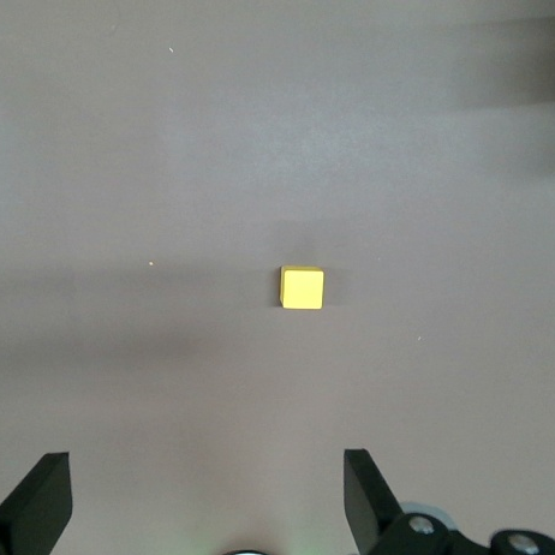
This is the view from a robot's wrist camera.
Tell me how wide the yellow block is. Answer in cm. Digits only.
5.2
